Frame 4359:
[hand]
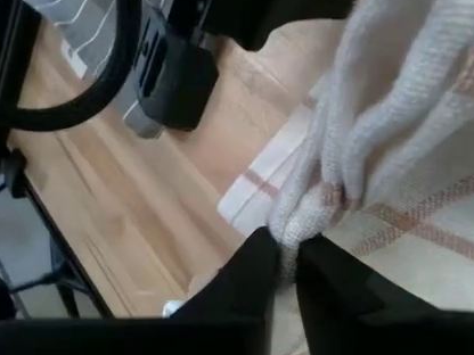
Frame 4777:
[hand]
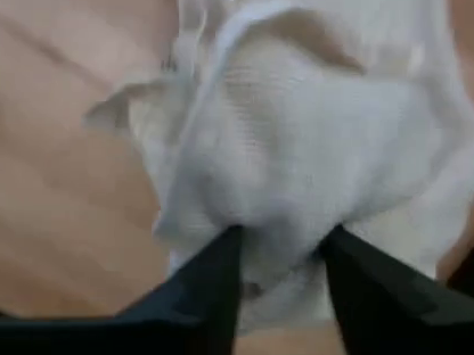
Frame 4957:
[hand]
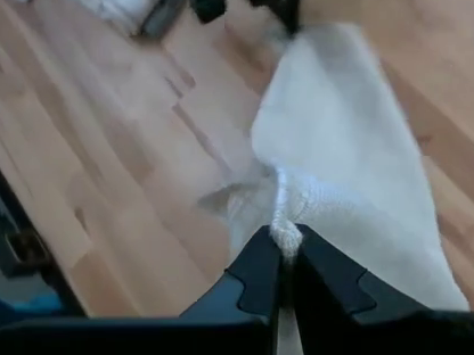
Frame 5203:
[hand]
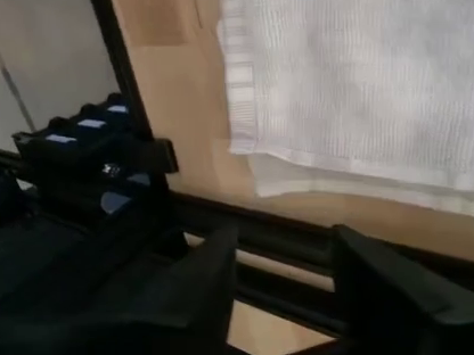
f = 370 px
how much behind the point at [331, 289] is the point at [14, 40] ~142.6 cm
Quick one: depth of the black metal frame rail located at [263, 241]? ~23.6 cm
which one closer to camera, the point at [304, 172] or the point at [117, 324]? The point at [117, 324]
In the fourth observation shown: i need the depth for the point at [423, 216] ~17.8 cm
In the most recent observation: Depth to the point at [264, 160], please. ~21.8 cm
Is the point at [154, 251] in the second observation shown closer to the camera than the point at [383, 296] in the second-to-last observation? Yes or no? No
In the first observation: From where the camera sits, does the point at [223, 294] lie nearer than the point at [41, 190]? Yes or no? Yes
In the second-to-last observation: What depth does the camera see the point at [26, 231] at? ~45.5 cm
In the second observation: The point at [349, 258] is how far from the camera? ~8.1 cm
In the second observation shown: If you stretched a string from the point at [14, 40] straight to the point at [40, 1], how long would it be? ~3.8 cm
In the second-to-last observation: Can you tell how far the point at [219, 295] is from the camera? ~6.4 cm
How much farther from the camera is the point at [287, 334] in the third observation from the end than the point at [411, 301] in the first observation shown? 27.9 cm
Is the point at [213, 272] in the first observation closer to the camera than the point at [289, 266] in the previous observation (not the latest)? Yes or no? No
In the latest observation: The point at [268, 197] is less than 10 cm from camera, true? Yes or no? No
